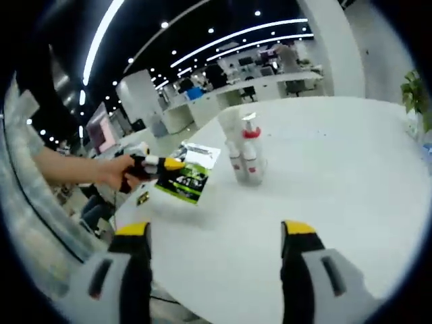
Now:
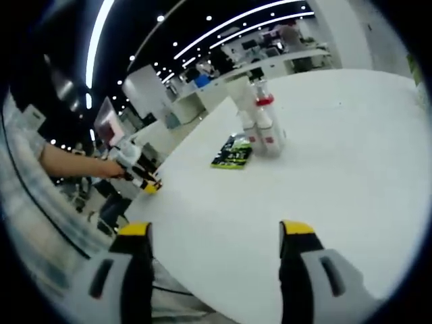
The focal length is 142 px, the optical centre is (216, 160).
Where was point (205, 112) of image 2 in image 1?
[193, 124]
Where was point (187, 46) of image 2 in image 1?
[185, 56]
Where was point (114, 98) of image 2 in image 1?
[107, 98]
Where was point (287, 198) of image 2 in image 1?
[264, 222]
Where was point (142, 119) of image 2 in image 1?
[131, 124]
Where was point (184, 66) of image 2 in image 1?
[179, 75]
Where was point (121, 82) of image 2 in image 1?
[116, 83]
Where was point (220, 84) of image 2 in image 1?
[211, 99]
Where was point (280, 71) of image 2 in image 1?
[272, 91]
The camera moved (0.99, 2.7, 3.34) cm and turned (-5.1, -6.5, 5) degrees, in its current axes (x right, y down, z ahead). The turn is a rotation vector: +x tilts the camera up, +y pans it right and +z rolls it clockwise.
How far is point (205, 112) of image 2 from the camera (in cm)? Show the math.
In image 1: (193, 124)
Lens distortion: small
Without the rotation = (193, 124) rotated by (5.1, 6.5, -5) degrees = (205, 112)
Parallax in x = 205 − 205 = 0 px, too small to triangulate
Depth by eye ≈ 370.6 cm
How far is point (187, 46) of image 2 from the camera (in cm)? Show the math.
In image 1: (185, 56)
Lens distortion: too large to triangulate
Depth by eye ≈ 399.7 cm
